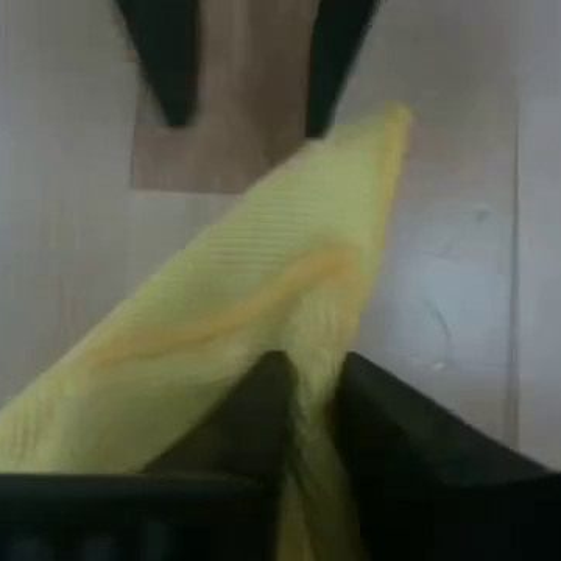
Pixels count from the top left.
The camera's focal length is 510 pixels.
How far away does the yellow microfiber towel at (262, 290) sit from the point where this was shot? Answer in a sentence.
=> The yellow microfiber towel sits about 4.1 inches away.
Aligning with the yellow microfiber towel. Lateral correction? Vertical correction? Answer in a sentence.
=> Correction is 0.4 inches left and 0.7 inches up.
